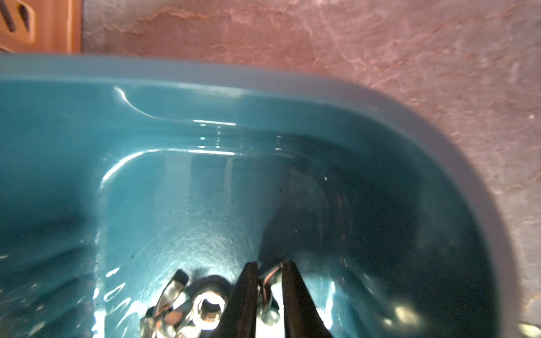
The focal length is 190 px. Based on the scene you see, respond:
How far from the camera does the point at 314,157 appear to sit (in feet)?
0.32

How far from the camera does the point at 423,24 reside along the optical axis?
0.10 metres

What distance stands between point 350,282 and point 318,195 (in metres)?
0.04

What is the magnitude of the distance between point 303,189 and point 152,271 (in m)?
0.09

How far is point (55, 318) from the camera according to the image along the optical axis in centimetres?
9.2

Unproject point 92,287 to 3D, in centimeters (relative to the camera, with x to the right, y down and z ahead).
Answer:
(-9.5, 6.2, 10.3)

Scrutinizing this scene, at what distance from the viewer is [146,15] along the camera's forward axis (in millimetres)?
101

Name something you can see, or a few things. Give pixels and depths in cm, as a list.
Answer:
- shiny wing nut (267, 310): 10.1 cm

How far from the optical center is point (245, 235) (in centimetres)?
10.4

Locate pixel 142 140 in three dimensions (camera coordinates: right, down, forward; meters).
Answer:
(-0.063, -0.012, 0.096)

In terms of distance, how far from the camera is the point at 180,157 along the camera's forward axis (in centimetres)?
10.1

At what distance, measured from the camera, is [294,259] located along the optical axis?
0.10 metres

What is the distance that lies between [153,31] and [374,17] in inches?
4.60

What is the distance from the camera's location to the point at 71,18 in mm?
97

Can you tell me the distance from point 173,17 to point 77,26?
5.0 cm
